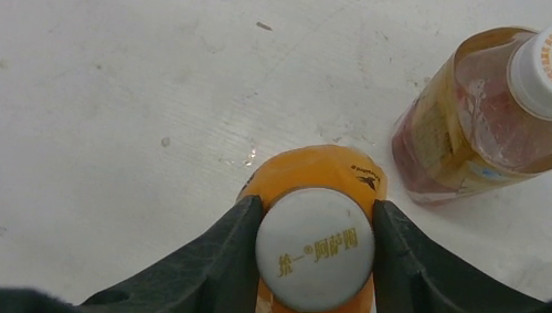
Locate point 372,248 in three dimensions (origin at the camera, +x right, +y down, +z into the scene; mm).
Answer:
(25, 23, 120)

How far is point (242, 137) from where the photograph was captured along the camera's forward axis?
13.50 inches

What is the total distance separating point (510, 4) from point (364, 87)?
0.128m

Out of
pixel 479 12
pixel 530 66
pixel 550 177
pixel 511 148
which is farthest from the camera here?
pixel 479 12

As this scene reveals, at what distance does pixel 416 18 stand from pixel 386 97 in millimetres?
66

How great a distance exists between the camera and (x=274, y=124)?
13.48 inches

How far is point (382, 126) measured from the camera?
335mm

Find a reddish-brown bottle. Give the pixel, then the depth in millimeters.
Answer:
(479, 129), 186 millimeters

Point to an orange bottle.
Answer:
(308, 185)

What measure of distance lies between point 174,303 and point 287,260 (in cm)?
5.4

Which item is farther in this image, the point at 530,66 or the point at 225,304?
the point at 530,66

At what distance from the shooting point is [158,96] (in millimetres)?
353

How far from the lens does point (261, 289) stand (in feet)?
0.442

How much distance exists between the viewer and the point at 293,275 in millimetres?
119

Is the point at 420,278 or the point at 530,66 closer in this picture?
the point at 420,278

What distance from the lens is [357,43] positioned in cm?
34.6

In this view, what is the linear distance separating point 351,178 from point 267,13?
0.242 m

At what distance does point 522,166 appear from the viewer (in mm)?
184

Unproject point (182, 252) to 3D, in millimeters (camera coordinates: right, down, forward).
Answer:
(-19, 20, 102)
